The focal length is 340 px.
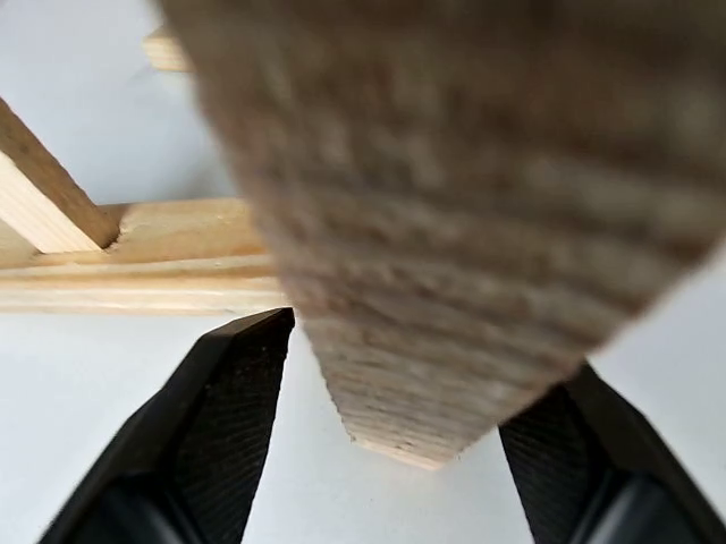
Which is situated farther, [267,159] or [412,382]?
[412,382]

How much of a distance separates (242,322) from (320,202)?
4.6 centimetres

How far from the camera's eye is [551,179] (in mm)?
37

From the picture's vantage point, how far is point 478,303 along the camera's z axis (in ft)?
0.153

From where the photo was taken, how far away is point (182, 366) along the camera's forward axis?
64mm

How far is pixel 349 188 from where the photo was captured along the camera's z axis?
0.132 ft

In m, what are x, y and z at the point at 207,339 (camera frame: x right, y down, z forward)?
(-0.034, 0.009, 0.070)

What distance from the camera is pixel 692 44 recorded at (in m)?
0.030

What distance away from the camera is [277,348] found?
8.5cm

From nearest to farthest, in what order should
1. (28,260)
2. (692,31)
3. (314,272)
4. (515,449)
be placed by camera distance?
(692,31) < (314,272) < (515,449) < (28,260)

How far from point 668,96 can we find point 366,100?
0.029 meters

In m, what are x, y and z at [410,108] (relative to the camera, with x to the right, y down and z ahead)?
(0.004, -0.019, 0.035)

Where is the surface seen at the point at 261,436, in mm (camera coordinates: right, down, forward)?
(-26, 33, 79)

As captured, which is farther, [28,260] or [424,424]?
[28,260]

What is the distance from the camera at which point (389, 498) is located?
0.100m

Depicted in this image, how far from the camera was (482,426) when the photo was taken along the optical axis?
0.075 meters

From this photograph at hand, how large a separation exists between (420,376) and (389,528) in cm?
6.0

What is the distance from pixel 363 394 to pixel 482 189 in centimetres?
5.6

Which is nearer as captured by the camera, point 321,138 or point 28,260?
point 321,138

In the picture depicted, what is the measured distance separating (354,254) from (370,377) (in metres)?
0.033

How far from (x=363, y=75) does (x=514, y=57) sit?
0.014 m

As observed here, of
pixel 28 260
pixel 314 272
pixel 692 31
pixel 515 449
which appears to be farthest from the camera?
pixel 28 260

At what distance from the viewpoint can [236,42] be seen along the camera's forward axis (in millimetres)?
35
